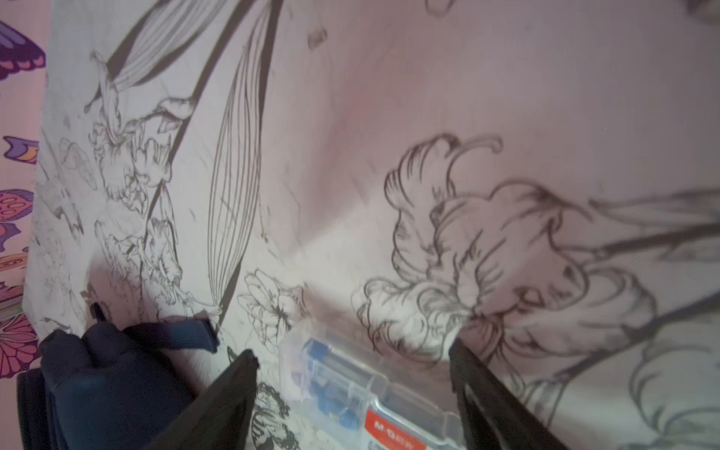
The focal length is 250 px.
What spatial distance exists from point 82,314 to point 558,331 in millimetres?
508

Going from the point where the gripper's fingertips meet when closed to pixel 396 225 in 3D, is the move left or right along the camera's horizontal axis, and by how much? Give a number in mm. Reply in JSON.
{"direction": "right", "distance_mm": 17}

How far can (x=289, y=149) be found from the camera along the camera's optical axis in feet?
0.357

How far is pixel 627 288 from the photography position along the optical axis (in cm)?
6.9

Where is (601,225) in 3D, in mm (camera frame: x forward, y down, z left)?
(68, 2, -66)

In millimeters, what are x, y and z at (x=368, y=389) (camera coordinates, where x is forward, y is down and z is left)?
(104, 66, -6)

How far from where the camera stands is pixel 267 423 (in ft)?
0.591

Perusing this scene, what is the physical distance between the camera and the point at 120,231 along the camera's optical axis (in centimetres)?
21.2

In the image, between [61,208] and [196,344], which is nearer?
[196,344]

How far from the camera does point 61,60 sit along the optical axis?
0.601ft

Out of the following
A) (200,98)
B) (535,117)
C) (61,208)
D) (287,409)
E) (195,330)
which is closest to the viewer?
(535,117)

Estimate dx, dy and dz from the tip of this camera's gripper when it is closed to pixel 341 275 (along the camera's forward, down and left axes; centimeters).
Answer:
(1.9, -2.7, 0.4)

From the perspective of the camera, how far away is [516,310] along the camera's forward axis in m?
0.083

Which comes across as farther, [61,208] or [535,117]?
[61,208]

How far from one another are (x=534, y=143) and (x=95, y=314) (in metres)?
0.434

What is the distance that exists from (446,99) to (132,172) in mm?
208

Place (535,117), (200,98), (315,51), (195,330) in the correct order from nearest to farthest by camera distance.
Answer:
(535,117)
(315,51)
(200,98)
(195,330)

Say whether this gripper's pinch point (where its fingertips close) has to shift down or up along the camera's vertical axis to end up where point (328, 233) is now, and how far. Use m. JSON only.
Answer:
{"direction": "up", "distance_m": 0.045}

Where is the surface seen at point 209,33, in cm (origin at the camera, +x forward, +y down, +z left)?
(11.3, -7.8, 6.4)

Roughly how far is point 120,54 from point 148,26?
3.5cm

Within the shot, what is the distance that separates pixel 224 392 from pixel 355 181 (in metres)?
0.076

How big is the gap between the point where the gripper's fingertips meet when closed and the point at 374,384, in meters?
0.019

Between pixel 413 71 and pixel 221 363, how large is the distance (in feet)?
0.709

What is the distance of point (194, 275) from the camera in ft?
0.572

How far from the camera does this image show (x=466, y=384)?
83 millimetres

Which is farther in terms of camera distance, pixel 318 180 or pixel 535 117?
pixel 318 180

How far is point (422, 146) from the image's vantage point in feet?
0.275
